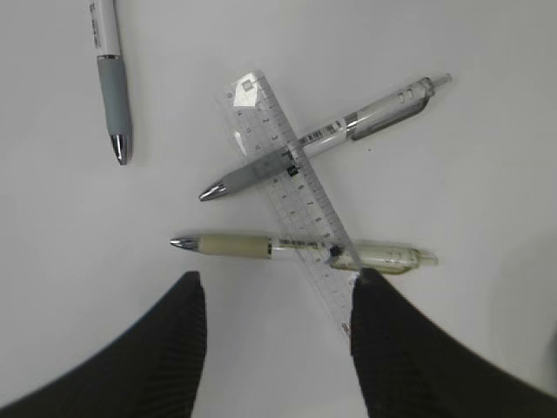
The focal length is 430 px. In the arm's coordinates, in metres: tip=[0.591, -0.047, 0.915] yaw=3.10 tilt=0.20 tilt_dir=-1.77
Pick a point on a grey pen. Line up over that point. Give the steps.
Grey pen: at (103, 13)
Going straight down, the gripper lands at: (265, 189)
Gap right in the picture ≈ -0.081 m
Gap up in the picture ≈ 0.091 m
Picture right, in the arm's axes = (cos(yaw), sin(yaw)) = (cos(3.10), sin(3.10)) = (-0.999, 0.042)
Picture up, in the arm's axes = (-sin(yaw), cos(yaw)) = (-0.042, -0.999)
Move = gap right * picture right + gap up * picture up = -0.081 * (-0.999, 0.042) + 0.091 * (-0.042, -0.999) = (0.077, -0.094) m
New position = tip + move = (0.591, -0.047) + (0.077, -0.094) = (0.668, -0.141) m
Length of the move = sqrt(0.077^2 + (-0.094)^2) = 0.122 m
Lined up to begin with (within 0.02 m)? 0.122 >= 0.02, so no
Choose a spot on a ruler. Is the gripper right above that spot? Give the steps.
Ruler: at (262, 130)
Going straight down, the gripper lands at: (265, 189)
Gap right in the picture ≈ -0.001 m
Gap up in the picture ≈ 0.033 m
Picture right, in the arm's axes = (cos(yaw), sin(yaw)) = (cos(3.10), sin(3.10)) = (-0.999, 0.042)
Picture up, in the arm's axes = (-sin(yaw), cos(yaw)) = (-0.042, -0.999)
Move = gap right * picture right + gap up * picture up = -0.001 * (-0.999, 0.042) + 0.033 * (-0.042, -0.999) = (0.000, -0.033) m
New position = tip + move = (0.591, -0.047) + (0.000, -0.033) = (0.591, -0.080) m
Length of the move = sqrt(0.000^2 + (-0.033)^2) = 0.033 m
Lined up (within 0.02 m)? 0.033 >= 0.02, so no
